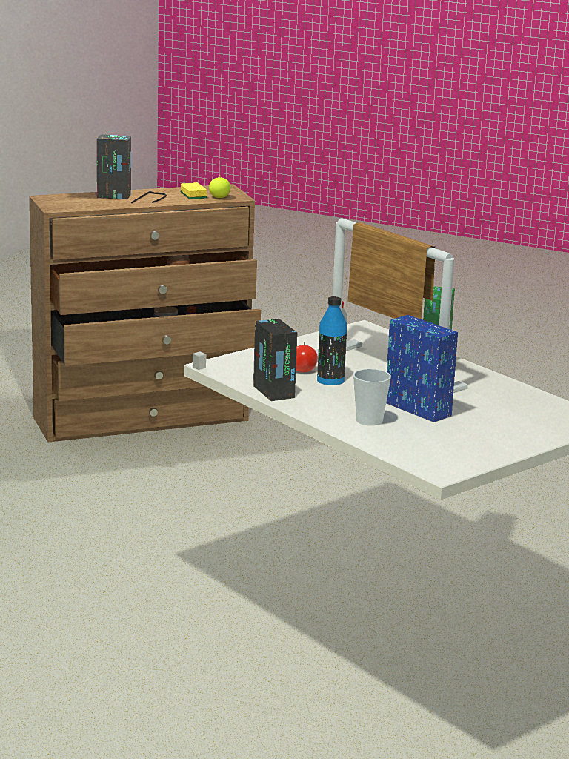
From the camera, how far is the cup @ x=370, y=395 in feet? Use a full sentence.
The cup @ x=370, y=395 appears at a camera distance of 12.0 ft.

how far away is the box @ x=421, y=368 from the camera in this shot
Measure in feet. Use a full sentence.
The photo places the box @ x=421, y=368 at a depth of 12.2 ft.

Let me know the depth of the block @ x=198, y=360. Measure in feet. Use a full sentence.
The distance from the camera to the block @ x=198, y=360 is 13.0 ft.

distance from camera to the spot at x=358, y=385 in feet? Use a full sentence.
Along the camera's viewing axis, the spot at x=358, y=385 is 12.0 ft out.

